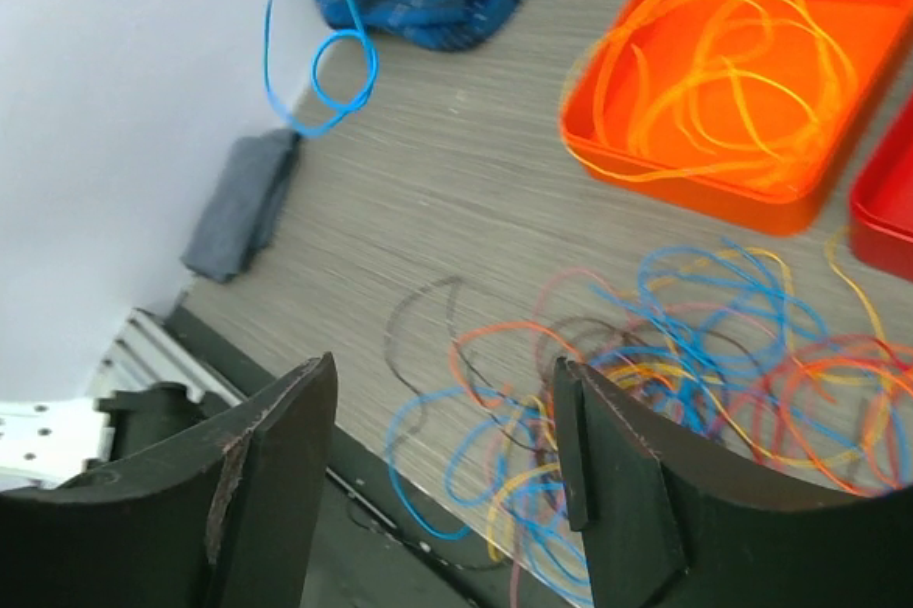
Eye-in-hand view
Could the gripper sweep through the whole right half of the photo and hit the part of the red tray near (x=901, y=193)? Yes
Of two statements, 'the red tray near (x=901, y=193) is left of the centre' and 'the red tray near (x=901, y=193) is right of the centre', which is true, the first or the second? The second
